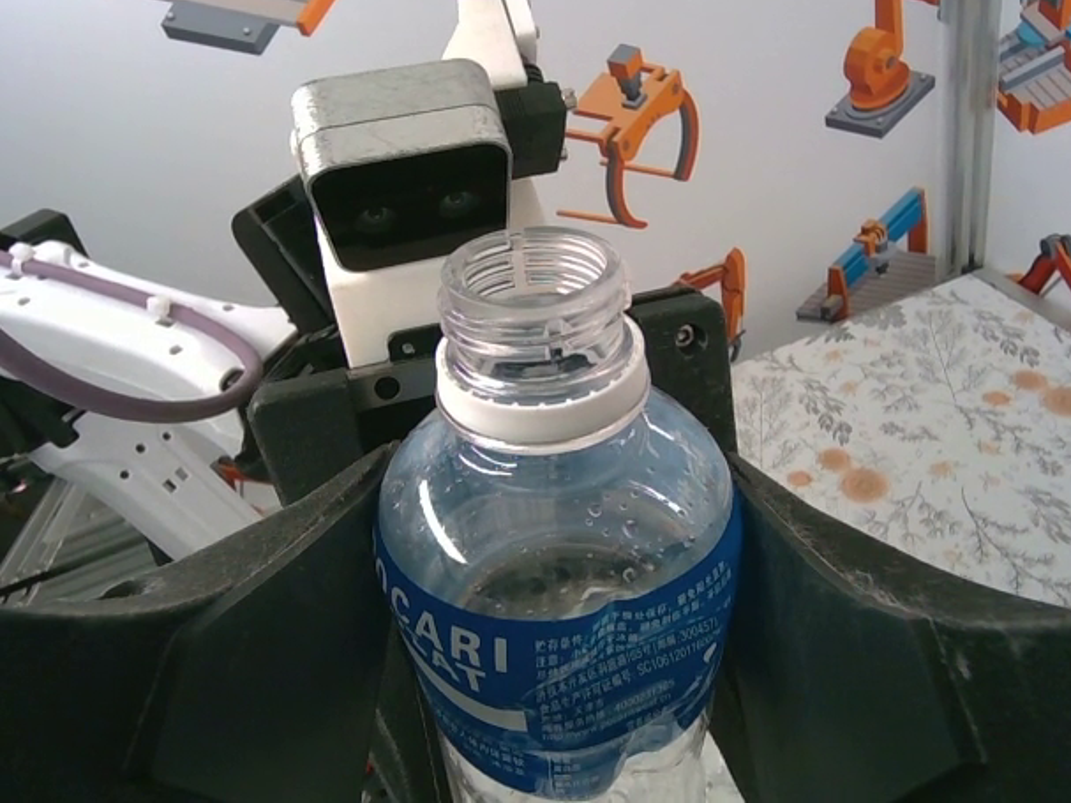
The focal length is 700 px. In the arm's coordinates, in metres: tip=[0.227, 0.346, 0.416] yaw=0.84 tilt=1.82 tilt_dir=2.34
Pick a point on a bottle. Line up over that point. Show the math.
Bottle: pixel (558, 528)
Spot straight below the gripper: below the picture
Error right in the picture ≈ 0.008 m
Error up in the picture ≈ -0.041 m (measured in the arm's xy plane; from this camera angle, the point appears above the landing spot)
Picture right, in the arm's axes = (cos(yaw), sin(yaw)) = (cos(0.84), sin(0.84)) = (0.667, 0.745)
Picture up, in the arm's axes = (-sin(yaw), cos(yaw)) = (-0.745, 0.667)
Move = error right × picture right + error up × picture up = 0.008 × (0.667, 0.745) + (-0.041) × (-0.745, 0.667) = (0.036, -0.021) m
Target = tip + move = (0.227, 0.346) + (0.036, -0.021) = (0.263, 0.325) m
Distance to move = √(0.036² + (-0.021)²) = 0.042 m
Already lined up (within 0.02 m)? 0.042 ≥ 0.02, so no
